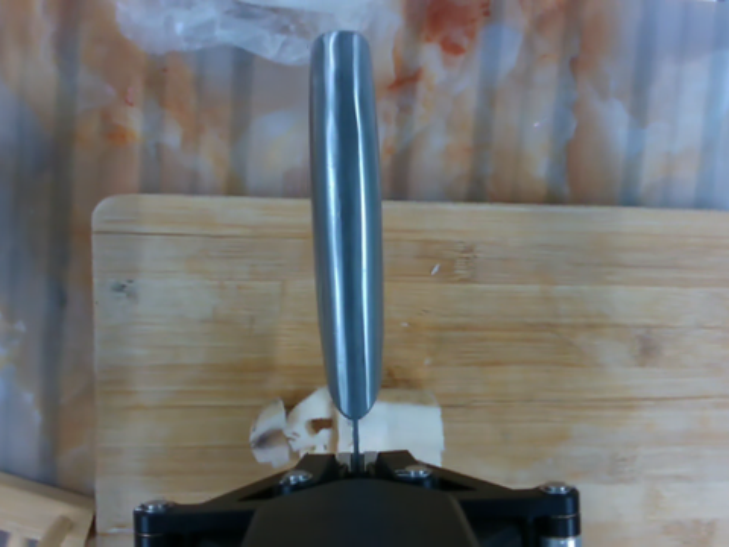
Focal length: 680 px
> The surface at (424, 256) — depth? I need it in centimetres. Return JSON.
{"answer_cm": 33}
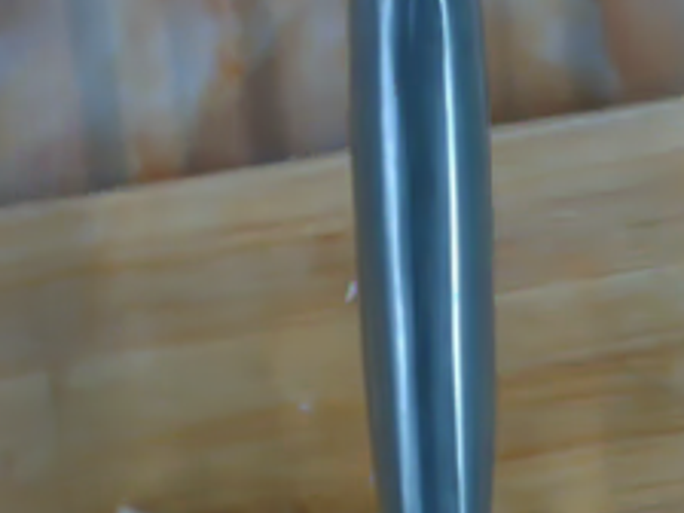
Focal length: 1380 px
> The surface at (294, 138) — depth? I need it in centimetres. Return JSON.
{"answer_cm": 35}
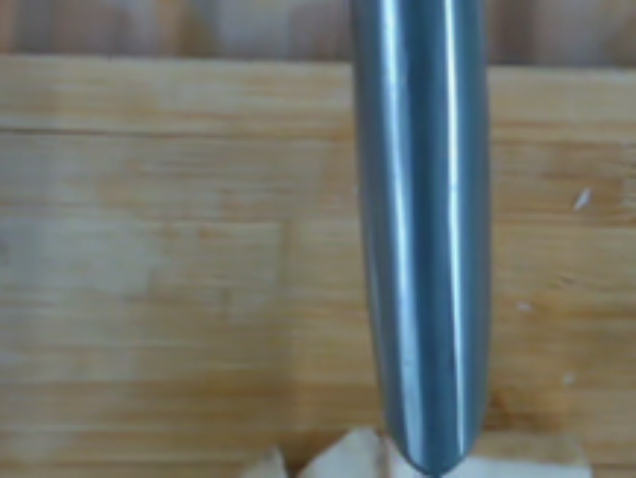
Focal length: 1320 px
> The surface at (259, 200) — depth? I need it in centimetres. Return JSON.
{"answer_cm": 32}
